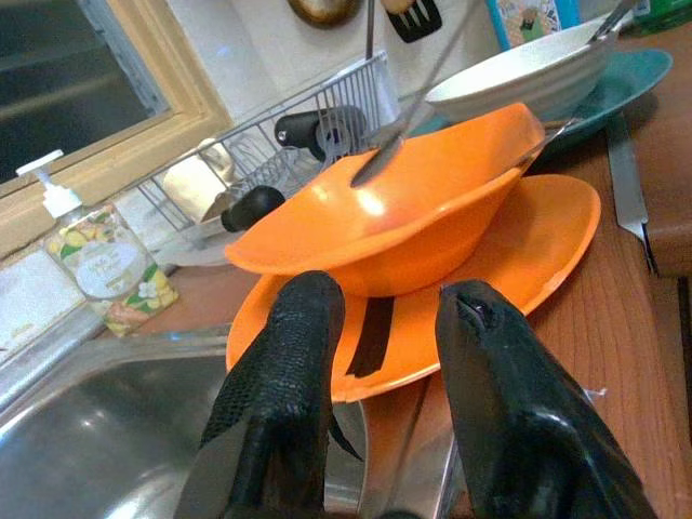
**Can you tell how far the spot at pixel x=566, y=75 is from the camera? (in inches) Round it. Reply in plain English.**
Seen from the camera, the spot at pixel x=566, y=75 lies at a depth of 12 in.

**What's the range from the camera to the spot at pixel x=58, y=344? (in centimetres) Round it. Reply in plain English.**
In camera coordinates, the spot at pixel x=58, y=344 has a depth of 47 cm.

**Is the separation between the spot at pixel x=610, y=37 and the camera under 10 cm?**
No

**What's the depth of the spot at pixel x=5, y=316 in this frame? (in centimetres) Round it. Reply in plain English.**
In camera coordinates, the spot at pixel x=5, y=316 has a depth of 46 cm.

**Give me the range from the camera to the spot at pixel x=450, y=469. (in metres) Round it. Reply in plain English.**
Relative to the camera, the spot at pixel x=450, y=469 sits at a depth of 0.15 m.

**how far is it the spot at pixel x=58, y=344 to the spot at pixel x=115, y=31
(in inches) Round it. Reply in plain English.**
From the spot at pixel x=58, y=344 to the spot at pixel x=115, y=31 it is 20 in.

